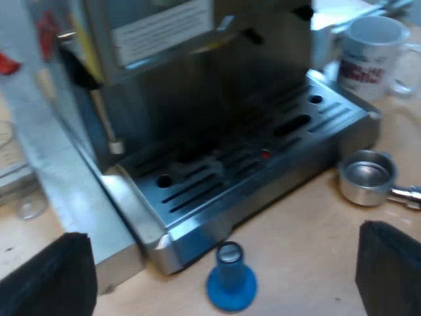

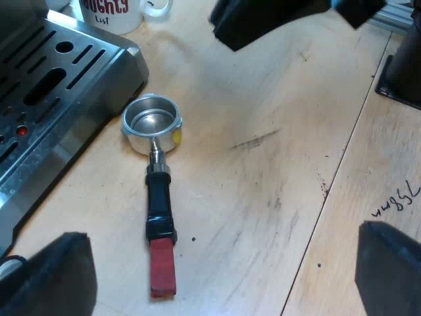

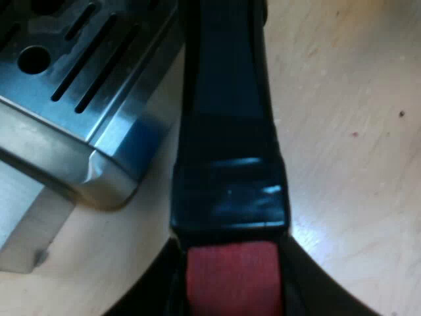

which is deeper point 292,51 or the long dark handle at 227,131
Point 292,51
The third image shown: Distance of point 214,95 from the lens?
Roughly 9.8 centimetres
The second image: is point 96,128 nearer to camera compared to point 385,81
Yes
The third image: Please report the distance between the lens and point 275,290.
Roughly 8.5 centimetres
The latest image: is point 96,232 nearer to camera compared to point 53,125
No
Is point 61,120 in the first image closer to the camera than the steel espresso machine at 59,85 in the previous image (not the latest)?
No
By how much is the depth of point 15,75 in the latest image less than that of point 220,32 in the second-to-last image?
3.8 centimetres
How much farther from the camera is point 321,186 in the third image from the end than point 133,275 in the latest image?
23.1 centimetres
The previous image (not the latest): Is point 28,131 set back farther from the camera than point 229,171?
No
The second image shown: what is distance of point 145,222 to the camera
Roughly 38.6 centimetres
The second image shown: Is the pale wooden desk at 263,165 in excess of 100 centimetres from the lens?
No
